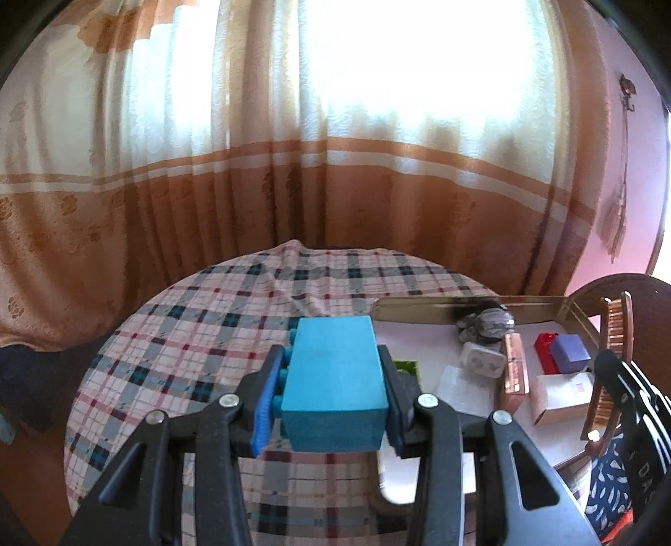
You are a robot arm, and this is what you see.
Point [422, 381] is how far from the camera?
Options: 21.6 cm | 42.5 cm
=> 21.6 cm
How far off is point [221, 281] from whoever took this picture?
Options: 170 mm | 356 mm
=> 356 mm
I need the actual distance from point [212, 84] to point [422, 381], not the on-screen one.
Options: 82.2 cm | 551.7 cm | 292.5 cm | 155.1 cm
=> 82.2 cm
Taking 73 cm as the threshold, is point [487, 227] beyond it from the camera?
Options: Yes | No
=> No
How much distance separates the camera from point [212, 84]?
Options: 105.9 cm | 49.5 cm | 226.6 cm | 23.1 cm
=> 49.5 cm
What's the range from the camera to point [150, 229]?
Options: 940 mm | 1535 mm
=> 940 mm
